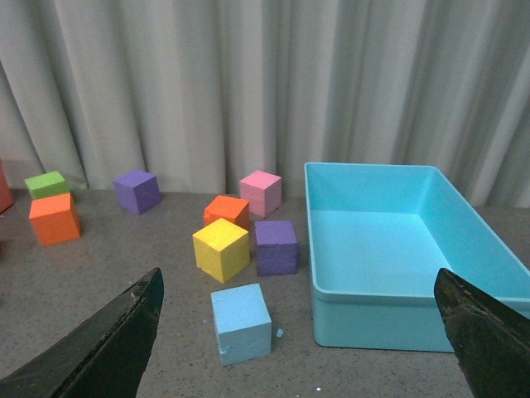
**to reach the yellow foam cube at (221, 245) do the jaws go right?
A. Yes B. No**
B

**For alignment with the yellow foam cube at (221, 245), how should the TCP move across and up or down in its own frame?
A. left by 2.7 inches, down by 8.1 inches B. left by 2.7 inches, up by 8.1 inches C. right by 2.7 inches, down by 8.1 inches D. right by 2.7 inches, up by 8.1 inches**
A

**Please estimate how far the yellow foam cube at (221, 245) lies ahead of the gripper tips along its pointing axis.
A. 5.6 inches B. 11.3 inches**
B

